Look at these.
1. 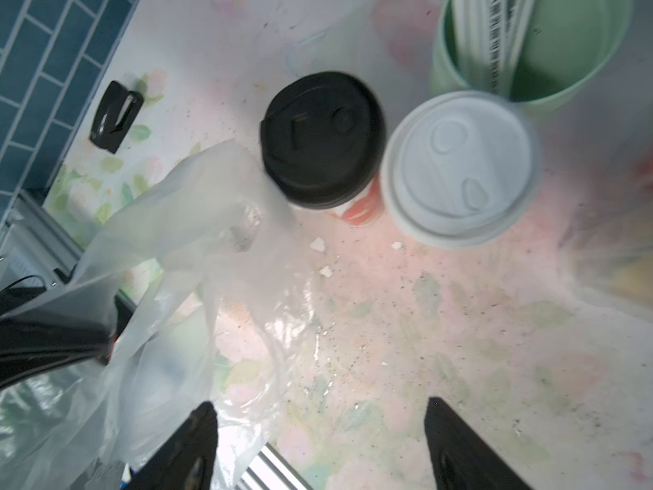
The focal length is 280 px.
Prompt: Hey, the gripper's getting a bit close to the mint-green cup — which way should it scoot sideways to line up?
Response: Right.

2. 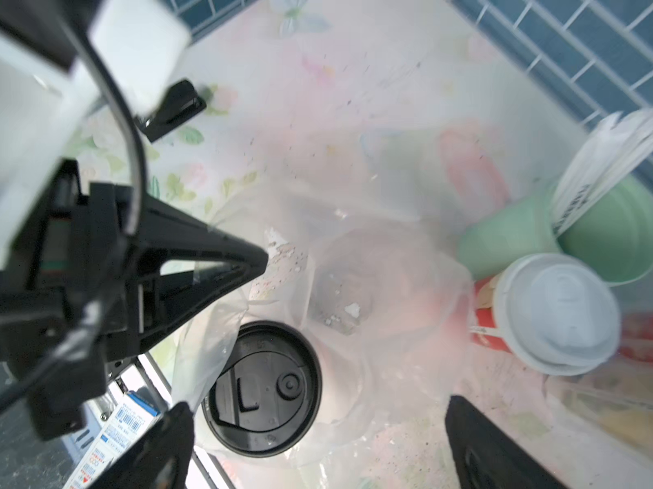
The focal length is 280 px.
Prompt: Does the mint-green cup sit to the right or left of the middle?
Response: Right.

